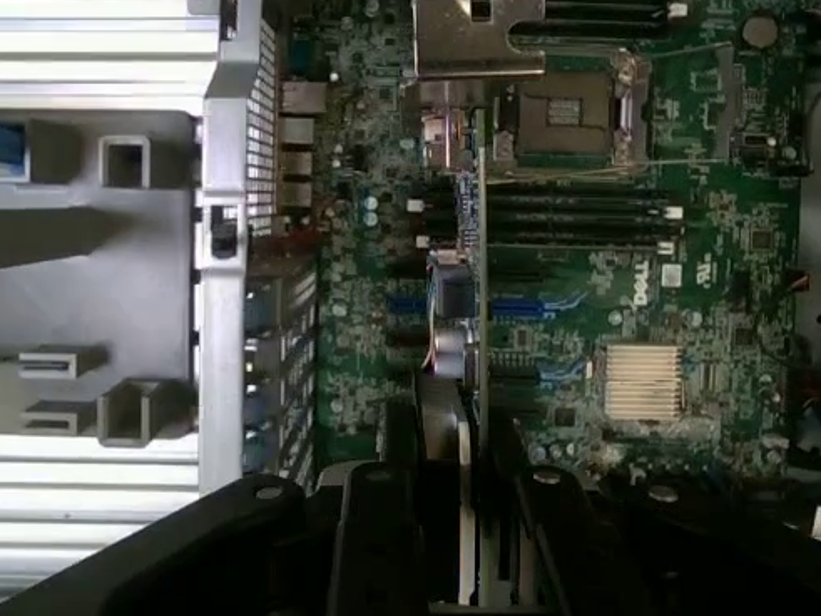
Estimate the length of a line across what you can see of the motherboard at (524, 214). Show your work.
Actual size: about 29.3 cm
Edge pixels: (296, 208), (796, 223)
Size in pixels = sqrt((796 - 296)^2 + (223 - 208)^2) = 500 px
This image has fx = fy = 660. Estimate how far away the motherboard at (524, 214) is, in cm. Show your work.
Distance from the camera = focal length * actual size / size in pixels = 660 * 29.3 / 500 = 38.7 cm
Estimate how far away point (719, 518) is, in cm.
9.3
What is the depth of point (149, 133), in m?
0.413
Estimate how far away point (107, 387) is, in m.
0.417
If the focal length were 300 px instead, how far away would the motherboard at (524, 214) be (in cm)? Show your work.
Distance from the camera = focal length * actual size / size in pixels = 300 * 29.3 / 500 = 17.6 cm
